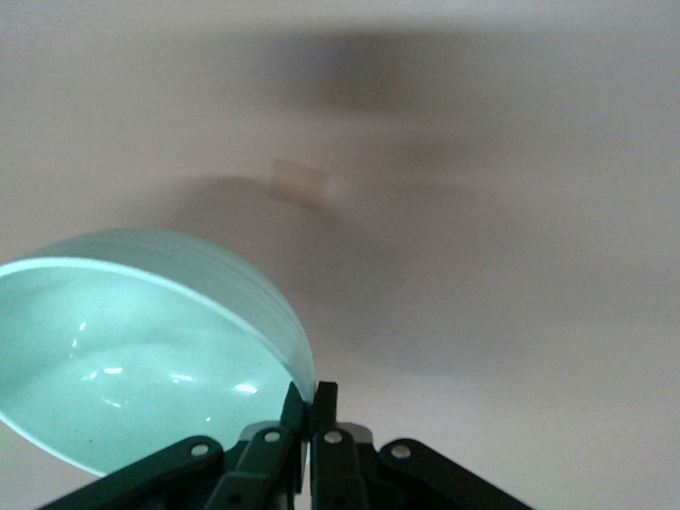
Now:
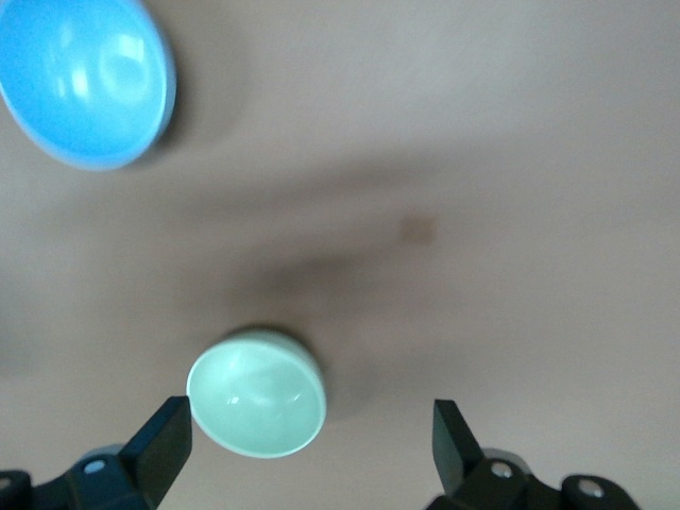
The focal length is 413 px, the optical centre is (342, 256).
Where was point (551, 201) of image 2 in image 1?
[510, 199]
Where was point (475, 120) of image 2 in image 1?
[415, 22]
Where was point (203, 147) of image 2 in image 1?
out of view
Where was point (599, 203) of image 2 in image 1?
[583, 220]
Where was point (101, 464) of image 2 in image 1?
on the gripper
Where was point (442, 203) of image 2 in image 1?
[336, 159]
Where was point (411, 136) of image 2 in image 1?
[297, 26]
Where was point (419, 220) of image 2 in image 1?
[296, 178]
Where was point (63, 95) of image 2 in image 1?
out of view
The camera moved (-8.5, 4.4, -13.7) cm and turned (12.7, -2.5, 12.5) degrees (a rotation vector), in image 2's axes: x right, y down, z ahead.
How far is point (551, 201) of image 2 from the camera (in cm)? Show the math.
In image 1: (510, 199)
Lens distortion: small
With the camera's turn undone = (510, 199) rotated by (-12.7, 2.5, -12.5) degrees = (522, 253)
Parallax in y = 253 - 201 = 52 px
Pixels from centre = 253 - 256 = -3 px
Depth = (focal length * move down - pixels from centre * move ahead) / parallax = (413 * 4.4 - (-3) * (-13.7)) / 52 = (1817.2 - 41.1) / 52 = 1776.1 / 52 = 34.2 cm
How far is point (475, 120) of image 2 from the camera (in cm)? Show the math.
In image 1: (415, 22)
Lens distortion: small
With the camera's turn undone = (415, 22) rotated by (-12.7, 2.5, -12.5) degrees = (387, 119)
Parallax in x = 387 - 475 = -88 px
Pixels from centre = 387 - 342 = 45 px
Depth = (focal length * move right - pixels from centre * move ahead) / parallax = (413 * (-8.5) - 45 * (-13.7)) / (-88) = (-3510.5 - (-616.5)) / (-88) = -2894 / (-88) = 32.9 cm
